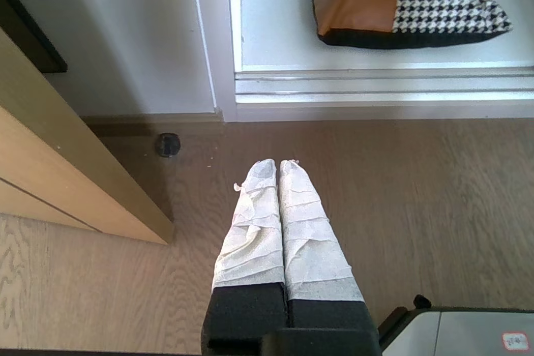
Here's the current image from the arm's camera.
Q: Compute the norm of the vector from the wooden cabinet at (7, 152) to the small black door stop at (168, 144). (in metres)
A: 0.500
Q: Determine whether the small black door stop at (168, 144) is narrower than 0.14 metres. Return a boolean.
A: true
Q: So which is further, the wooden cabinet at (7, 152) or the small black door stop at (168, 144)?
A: small black door stop
